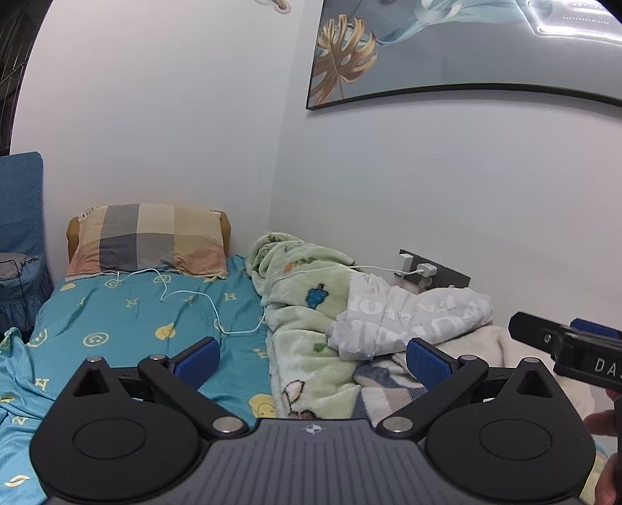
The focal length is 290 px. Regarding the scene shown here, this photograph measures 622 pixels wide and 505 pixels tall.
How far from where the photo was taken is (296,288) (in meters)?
0.730

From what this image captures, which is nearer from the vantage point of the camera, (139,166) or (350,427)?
(350,427)

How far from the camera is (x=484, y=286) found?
670 mm

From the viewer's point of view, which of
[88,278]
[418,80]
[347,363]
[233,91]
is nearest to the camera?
[347,363]

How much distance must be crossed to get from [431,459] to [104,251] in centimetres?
133.3

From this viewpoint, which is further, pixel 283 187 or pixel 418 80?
pixel 283 187

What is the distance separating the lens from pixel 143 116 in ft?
3.792

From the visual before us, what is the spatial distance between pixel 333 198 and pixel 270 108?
0.793 m

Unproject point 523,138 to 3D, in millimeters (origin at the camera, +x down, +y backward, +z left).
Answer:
(-330, -524, -521)

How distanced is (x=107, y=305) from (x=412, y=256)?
38.64 inches

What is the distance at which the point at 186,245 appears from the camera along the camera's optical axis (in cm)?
122.5

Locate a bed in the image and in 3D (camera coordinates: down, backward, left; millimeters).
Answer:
(128, 310), at (122, -767, 576)

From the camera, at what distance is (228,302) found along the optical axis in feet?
3.200

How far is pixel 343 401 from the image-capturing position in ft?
1.351

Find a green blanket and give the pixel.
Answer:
(299, 295)

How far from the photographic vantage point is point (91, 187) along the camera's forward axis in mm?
1117

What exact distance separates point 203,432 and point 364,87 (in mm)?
1174

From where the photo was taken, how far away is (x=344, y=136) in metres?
1.110

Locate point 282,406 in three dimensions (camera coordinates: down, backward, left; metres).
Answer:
(0.257, -0.509, 0.060)
